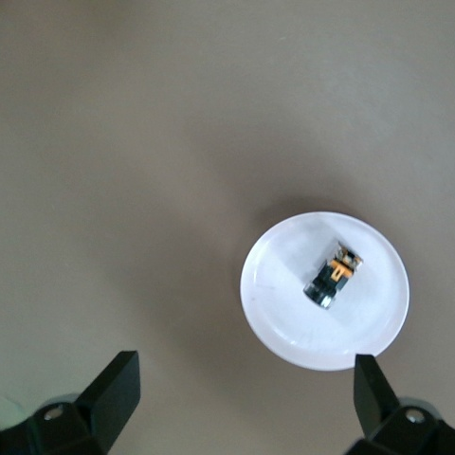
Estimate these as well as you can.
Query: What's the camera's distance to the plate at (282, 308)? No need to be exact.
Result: 43 cm
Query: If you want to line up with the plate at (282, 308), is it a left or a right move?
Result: right
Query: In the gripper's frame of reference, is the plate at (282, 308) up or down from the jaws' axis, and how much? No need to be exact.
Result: down: 7 cm
